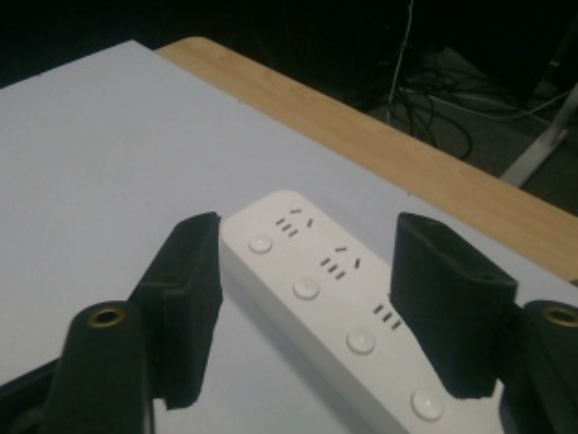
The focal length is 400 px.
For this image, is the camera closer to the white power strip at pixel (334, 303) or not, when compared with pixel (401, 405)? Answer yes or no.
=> no
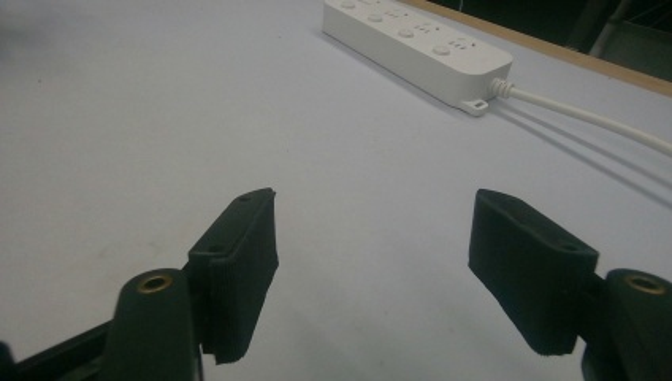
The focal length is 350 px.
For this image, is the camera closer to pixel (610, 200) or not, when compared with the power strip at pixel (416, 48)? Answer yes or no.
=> yes
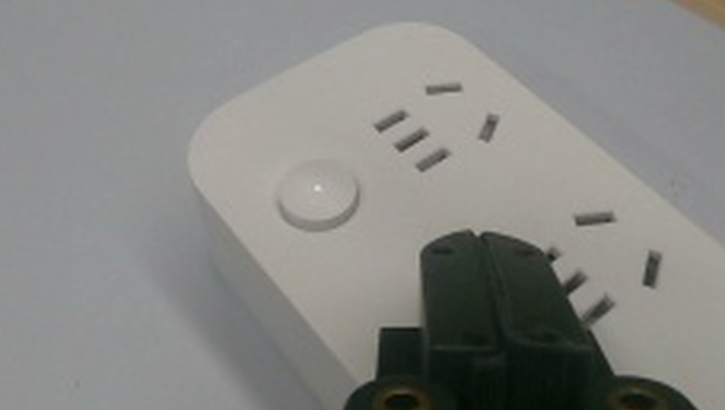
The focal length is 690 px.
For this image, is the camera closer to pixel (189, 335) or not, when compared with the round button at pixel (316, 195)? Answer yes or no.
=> no
